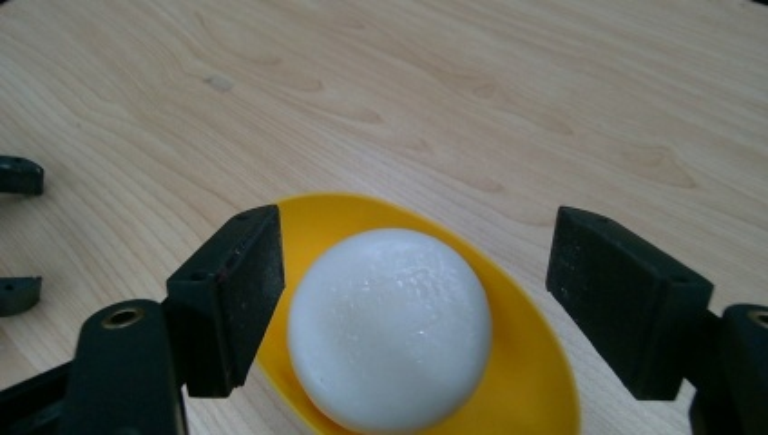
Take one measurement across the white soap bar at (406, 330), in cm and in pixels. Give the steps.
True span ≈ 6.1 cm
Opposite edges: (288, 330), (489, 330)
Span in pixels = 489 - 288 = 201 px
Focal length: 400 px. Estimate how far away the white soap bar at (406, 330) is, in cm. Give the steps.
Depth = focal length × true span / span in pixels = 400 × 6.1 / 201 = 12.1 cm
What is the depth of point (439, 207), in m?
0.21
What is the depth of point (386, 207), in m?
0.14
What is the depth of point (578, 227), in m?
0.09
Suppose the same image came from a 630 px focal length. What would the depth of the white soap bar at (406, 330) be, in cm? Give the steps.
Depth = focal length × true span / span in pixels = 630 × 6.1 / 201 = 19.1 cm
